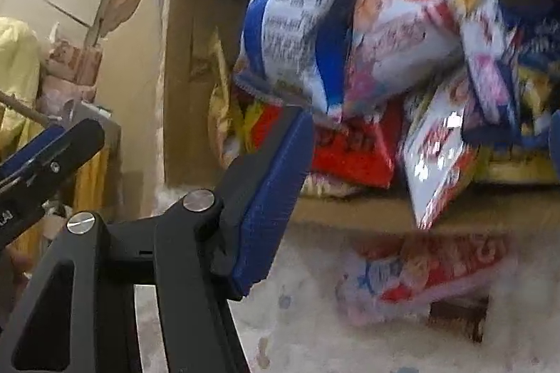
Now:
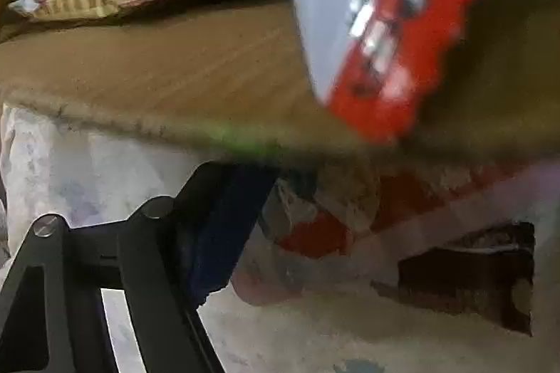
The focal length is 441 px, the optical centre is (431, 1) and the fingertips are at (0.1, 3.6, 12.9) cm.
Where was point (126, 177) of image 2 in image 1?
[285, 273]
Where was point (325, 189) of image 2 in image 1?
[405, 274]
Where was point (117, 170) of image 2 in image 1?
[281, 268]
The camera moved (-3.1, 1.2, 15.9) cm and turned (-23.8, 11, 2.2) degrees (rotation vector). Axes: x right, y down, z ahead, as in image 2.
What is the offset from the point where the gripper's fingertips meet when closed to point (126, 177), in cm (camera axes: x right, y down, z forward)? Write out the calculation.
Match in image 1: (285, 273)
Lens distortion: too large to triangulate
Estimated depth ≈ 13.7 cm
Right of the camera ≈ -12.4 cm
Down from the camera ≈ 7.2 cm
Offset = (right, down, depth) - fingertips = (-12.4, 7.2, 13.7) - (0.1, 3.6, 12.9) = (-12.5, 3.6, 0.8) cm
Between the fingers? no
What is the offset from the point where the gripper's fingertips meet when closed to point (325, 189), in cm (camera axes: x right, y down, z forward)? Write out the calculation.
Match in image 1: (405, 274)
Lens distortion: too large to triangulate
Estimated depth ≈ 10.3 cm
Right of the camera ≈ -2.7 cm
Down from the camera ≈ 4.8 cm
Offset = (right, down, depth) - fingertips = (-2.7, 4.8, 10.3) - (0.1, 3.6, 12.9) = (-2.8, 1.2, -2.6) cm
Between the fingers? maybe
